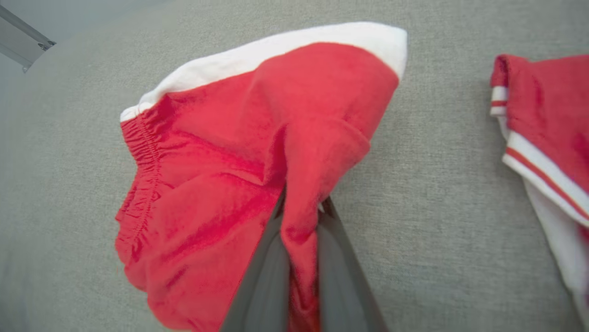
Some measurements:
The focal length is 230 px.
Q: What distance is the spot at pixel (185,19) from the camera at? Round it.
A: 29cm from the camera.
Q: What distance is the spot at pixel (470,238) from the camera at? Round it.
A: 12cm from the camera.
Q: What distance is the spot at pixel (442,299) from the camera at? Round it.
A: 12cm from the camera.
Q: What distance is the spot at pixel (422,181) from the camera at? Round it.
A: 14cm from the camera.
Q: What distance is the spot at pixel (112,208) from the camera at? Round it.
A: 20cm from the camera.
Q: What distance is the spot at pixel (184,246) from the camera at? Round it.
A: 13cm from the camera.
